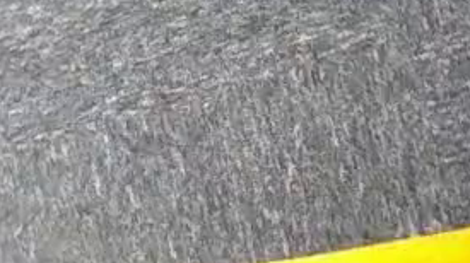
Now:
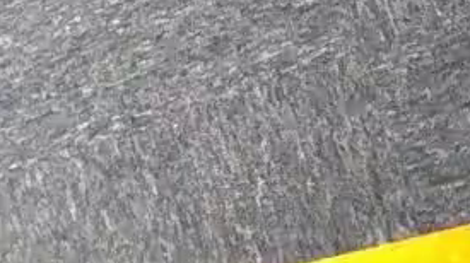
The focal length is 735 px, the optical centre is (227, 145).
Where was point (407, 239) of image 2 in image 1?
[439, 234]
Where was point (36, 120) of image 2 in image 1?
[64, 91]
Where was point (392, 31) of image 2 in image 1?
[436, 20]
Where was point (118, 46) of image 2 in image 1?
[152, 21]
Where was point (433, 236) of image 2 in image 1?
[466, 232]
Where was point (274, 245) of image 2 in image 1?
[301, 231]
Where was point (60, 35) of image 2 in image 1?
[93, 6]
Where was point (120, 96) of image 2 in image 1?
[151, 72]
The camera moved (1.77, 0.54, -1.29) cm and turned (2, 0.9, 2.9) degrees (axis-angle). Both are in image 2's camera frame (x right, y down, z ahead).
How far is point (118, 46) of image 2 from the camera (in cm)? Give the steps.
Same point in image 1: (152, 21)
Lens distortion: small
Without the rotation = (152, 21) rotated by (-2, -0.9, -2.9) degrees = (135, 51)
Disparity in x = 135 - 118 = 17 px
Pixels from centre = 135 - 227 = -92 px
Depth = (focal length * move right - pixels from centre * move ahead) / disparity = (735 * 1.77 - (-92) * (-1.29)) / 17 = (1300.95 - 118.68) / 17 = 1182.27 / 17 = 69.5 cm
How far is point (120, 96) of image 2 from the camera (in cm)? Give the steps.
Same point in image 1: (151, 72)
Lens distortion: small
Without the rotation = (151, 72) rotated by (-2, -0.9, -2.9) degrees = (137, 102)
Disparity in x = 137 - 120 = 17 px
Pixels from centre = 137 - 227 = -90 px
Depth = (focal length * move right - pixels from centre * move ahead) / disparity = (735 * 1.77 - (-90) * (-1.29)) / 17 = (1300.95 - 116.1) / 17 = 1184.85 / 17 = 69.7 cm
